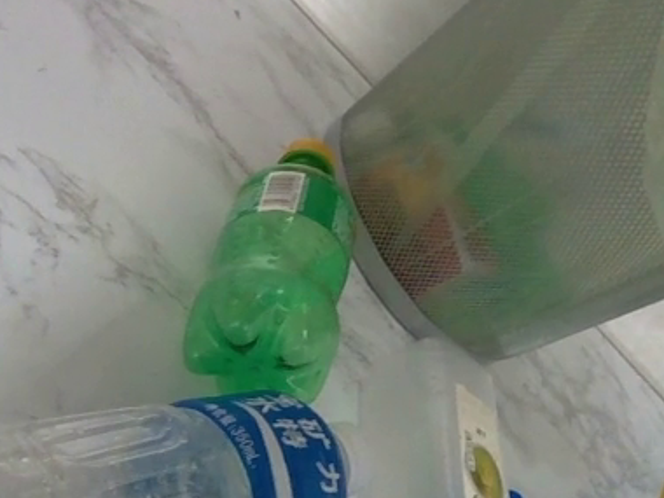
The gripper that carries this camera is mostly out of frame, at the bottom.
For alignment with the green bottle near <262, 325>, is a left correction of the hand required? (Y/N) Y.
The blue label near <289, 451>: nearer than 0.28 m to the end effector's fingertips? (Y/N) Y.
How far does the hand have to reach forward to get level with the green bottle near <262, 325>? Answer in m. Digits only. 0.145
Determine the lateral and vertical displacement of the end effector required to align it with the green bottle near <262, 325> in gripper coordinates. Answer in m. 0.021 to the left, 0.070 down
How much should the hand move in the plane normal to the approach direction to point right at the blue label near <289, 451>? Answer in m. 0.009 to the left, 0.080 down
